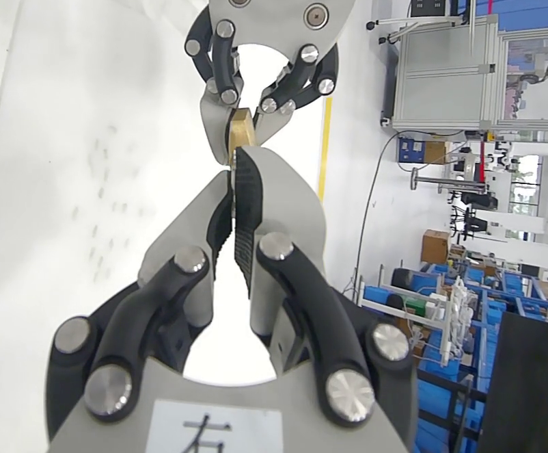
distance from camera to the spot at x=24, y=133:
17 centimetres
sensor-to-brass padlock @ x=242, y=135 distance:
17 centimetres
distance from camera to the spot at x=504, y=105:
291 centimetres
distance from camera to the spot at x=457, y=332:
300 centimetres
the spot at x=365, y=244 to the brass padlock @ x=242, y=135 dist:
339 centimetres
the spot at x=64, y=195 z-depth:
20 centimetres
